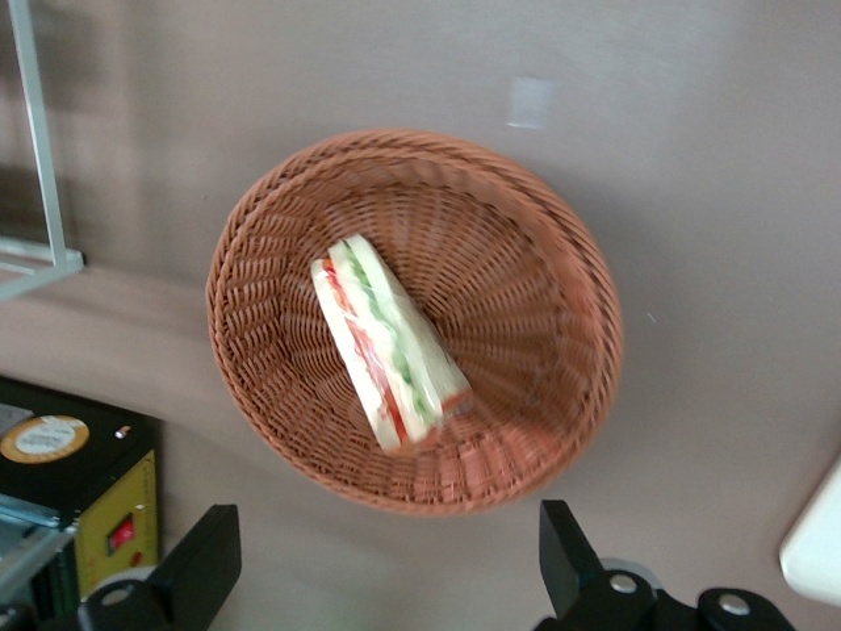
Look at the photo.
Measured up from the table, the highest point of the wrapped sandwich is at thirteen centimetres.
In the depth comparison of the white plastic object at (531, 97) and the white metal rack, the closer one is the white plastic object.
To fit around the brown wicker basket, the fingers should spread twenty-nine centimetres.
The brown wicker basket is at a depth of thirty-seven centimetres.
